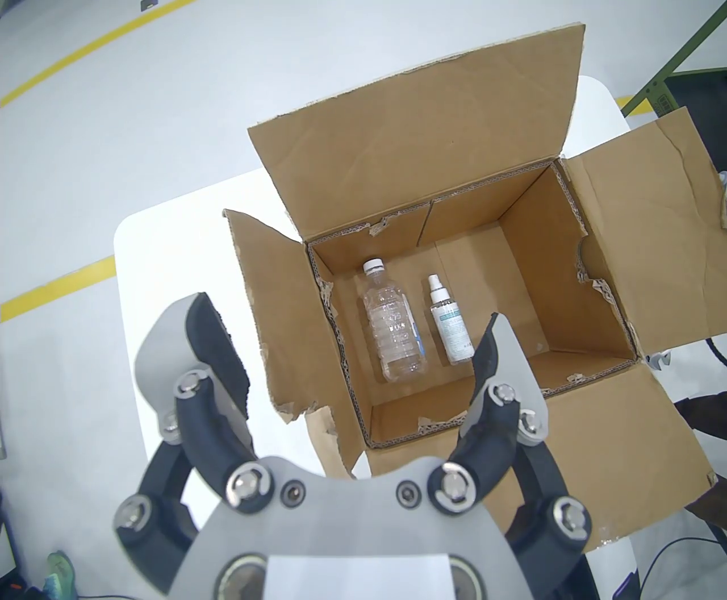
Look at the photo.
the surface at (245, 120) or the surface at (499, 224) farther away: the surface at (245, 120)
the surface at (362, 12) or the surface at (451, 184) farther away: the surface at (362, 12)
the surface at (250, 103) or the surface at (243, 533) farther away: the surface at (250, 103)
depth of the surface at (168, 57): 1.3 meters
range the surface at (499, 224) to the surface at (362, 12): 1.5 meters
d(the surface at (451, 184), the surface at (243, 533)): 0.3 meters
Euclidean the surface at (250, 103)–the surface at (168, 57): 0.6 meters
